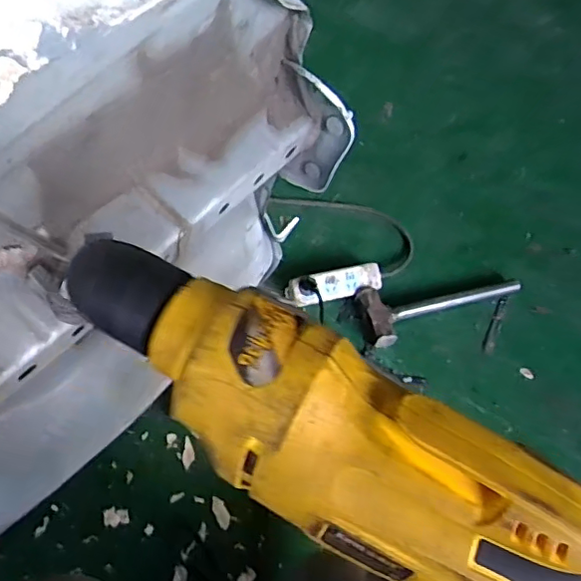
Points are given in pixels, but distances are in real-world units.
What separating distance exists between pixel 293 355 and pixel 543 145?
1.682m

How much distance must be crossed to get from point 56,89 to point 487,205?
1.187 metres

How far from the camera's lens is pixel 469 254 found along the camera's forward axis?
4.009 ft

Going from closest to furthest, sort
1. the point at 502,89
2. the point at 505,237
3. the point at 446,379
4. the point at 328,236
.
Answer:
the point at 446,379, the point at 328,236, the point at 505,237, the point at 502,89

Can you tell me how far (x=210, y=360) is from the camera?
193mm

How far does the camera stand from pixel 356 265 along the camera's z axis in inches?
43.71

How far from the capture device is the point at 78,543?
0.810 m

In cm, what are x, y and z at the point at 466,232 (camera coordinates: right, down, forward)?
(41.1, -13.4, 134.7)

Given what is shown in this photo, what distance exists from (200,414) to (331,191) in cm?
113.3

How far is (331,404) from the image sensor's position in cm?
18.9

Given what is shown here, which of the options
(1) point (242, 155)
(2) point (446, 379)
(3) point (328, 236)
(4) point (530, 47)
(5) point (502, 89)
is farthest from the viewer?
(4) point (530, 47)

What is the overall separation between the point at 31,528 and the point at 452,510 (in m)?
0.816

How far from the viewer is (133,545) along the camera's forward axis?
81.7 centimetres

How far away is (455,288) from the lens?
114.0cm

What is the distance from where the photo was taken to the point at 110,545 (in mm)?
813

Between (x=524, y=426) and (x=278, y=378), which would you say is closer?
(x=278, y=378)

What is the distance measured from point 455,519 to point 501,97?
5.393ft

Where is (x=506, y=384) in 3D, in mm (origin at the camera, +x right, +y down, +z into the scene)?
(402, 175, 1064)

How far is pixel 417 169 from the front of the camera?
1.473 metres

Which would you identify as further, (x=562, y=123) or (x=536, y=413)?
(x=562, y=123)

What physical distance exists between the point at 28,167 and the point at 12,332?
5.42 inches

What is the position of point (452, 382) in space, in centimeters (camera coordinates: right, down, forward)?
(30.6, 17.4, 107.4)
